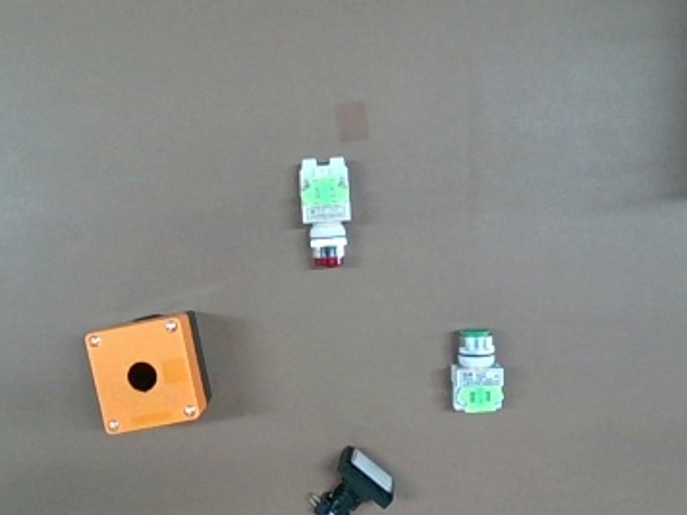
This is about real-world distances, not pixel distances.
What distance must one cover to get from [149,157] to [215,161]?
5.2 centimetres

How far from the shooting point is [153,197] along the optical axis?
596 mm

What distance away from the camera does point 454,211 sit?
1.978ft

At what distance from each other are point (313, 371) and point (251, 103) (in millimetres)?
218

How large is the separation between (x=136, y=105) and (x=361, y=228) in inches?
7.96

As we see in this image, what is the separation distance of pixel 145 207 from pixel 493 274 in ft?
0.927

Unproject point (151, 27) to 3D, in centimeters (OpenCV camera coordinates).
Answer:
(-15.0, -17.8, 59.4)

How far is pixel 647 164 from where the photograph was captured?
0.606m

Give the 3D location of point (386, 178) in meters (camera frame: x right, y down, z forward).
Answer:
(0.034, -0.062, 0.601)

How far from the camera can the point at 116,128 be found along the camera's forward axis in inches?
23.40

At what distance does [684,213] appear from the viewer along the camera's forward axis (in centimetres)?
60.7

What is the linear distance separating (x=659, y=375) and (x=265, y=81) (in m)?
0.395

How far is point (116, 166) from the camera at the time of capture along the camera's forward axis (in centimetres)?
59.5

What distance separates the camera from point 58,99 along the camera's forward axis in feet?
1.945

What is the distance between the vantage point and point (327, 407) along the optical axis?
0.603 metres

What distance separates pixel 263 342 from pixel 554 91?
11.97 inches

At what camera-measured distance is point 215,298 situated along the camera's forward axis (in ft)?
1.966

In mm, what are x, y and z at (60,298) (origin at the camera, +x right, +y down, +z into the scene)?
(-228, 33, 596)
